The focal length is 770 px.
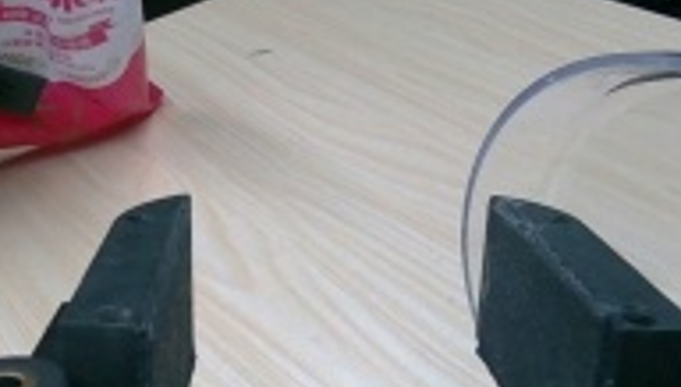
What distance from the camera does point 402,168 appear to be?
41.1 cm

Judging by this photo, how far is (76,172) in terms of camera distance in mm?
428

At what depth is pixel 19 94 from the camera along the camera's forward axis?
379 mm

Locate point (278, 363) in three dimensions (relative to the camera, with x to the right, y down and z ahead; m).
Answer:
(-0.025, 0.068, 0.307)

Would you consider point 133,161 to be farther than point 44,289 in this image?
Yes

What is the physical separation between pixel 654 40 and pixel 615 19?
0.038 metres

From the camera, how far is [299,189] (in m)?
0.401

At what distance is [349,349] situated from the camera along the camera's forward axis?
1.022 ft

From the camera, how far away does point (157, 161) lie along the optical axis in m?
0.432

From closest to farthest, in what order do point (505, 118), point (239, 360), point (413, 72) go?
point (505, 118), point (239, 360), point (413, 72)

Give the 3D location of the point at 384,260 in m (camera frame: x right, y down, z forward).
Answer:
(0.019, 0.031, 0.354)

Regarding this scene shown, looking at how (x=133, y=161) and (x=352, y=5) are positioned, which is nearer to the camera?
(x=133, y=161)

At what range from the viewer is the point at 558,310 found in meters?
0.083

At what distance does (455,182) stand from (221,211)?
120 mm

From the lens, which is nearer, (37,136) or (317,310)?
(317,310)

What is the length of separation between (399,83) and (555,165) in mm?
340

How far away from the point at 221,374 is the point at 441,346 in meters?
0.089

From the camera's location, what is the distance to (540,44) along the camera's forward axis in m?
0.515

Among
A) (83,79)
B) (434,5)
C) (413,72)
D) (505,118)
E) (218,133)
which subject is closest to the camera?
(505,118)

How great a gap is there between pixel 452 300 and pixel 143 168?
193 millimetres

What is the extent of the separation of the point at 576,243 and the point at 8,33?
347 mm

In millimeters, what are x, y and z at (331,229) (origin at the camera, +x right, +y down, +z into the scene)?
(-5, 17, 374)

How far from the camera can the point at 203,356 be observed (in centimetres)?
31.3
